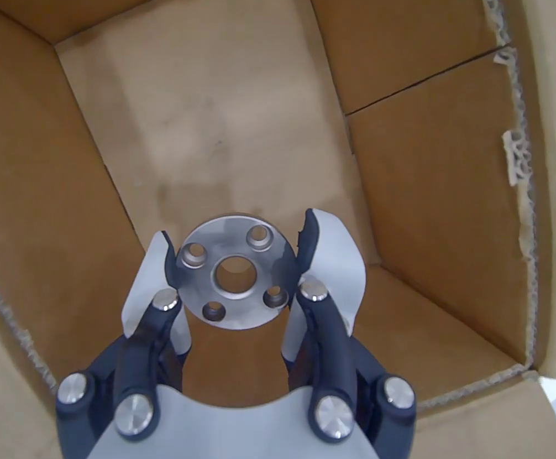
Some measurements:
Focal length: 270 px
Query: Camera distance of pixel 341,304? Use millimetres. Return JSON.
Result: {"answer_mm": 93}
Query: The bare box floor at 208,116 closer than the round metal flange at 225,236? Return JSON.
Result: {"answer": false}
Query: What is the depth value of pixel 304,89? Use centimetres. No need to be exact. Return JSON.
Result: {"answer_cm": 23}
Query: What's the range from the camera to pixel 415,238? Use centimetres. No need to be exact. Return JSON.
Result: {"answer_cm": 20}
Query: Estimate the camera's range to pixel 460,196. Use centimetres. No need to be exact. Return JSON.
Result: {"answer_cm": 14}
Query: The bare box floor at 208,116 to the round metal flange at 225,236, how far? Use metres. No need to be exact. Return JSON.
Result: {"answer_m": 0.16}
